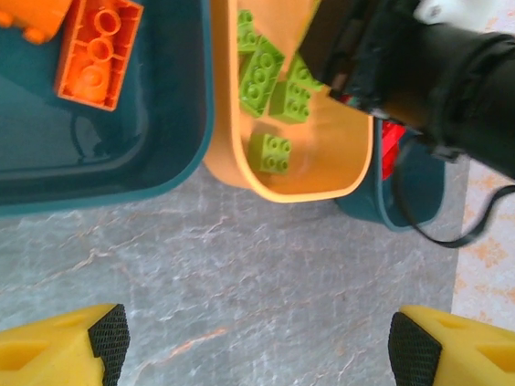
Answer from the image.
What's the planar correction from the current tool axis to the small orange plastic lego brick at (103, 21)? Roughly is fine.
9 centimeters to the left, then 7 centimeters up.
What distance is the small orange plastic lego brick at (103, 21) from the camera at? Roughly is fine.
Roughly 20 centimeters.
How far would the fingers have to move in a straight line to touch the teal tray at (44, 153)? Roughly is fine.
Roughly 18 centimeters.
